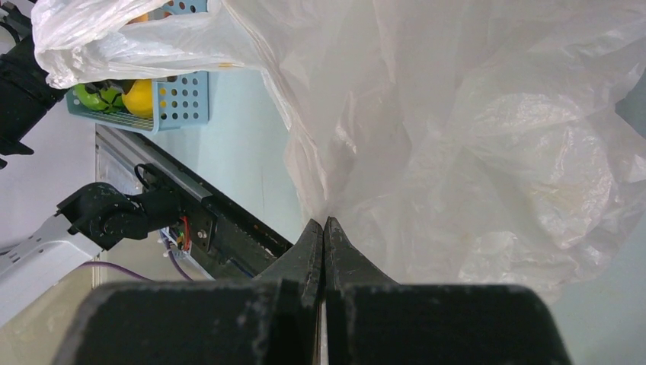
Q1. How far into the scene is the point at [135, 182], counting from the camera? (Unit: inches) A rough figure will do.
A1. 24

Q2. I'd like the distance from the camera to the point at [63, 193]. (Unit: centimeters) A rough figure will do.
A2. 70

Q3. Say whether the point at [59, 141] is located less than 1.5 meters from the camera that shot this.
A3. yep

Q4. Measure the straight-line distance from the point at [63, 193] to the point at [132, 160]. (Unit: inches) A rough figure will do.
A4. 9

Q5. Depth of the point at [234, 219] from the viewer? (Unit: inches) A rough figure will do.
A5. 18

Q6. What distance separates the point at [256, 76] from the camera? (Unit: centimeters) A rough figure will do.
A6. 40

